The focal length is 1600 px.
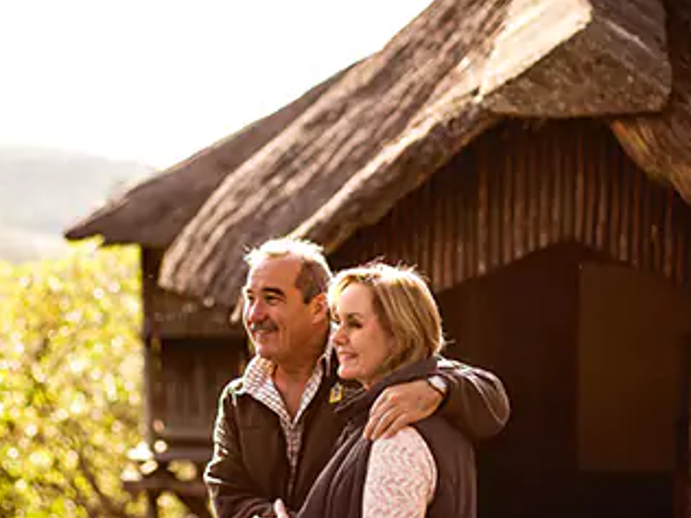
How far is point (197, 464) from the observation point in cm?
1950

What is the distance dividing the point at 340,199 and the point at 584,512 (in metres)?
5.14

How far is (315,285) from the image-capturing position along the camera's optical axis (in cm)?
470

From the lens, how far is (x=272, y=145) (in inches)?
435

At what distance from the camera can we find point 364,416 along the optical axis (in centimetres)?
410

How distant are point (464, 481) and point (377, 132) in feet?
18.5

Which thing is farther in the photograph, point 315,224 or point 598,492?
point 598,492

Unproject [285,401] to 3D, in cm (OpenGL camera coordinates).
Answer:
(-18, -41, -465)

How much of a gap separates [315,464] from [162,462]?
50.1 feet

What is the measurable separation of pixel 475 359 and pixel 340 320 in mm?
5745

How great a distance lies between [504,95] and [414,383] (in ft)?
10.9

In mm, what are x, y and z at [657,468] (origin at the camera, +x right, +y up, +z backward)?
(2374, -1601, -12252)

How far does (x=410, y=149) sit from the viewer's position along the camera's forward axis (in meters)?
7.38

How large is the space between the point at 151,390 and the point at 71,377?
10.2m

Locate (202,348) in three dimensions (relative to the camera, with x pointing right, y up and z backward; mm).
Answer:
(-1710, -1070, -19050)

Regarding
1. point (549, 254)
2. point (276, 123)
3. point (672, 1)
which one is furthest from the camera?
point (276, 123)

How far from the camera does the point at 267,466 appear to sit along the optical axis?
15.3 ft

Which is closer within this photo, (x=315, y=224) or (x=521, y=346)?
(x=315, y=224)

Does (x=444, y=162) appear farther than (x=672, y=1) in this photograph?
No

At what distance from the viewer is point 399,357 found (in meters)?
4.10

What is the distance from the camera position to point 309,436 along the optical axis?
4602 mm

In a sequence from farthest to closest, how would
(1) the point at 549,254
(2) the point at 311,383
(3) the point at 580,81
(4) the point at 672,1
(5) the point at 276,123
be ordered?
(5) the point at 276,123, (1) the point at 549,254, (4) the point at 672,1, (3) the point at 580,81, (2) the point at 311,383

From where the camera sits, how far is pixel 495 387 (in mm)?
4302
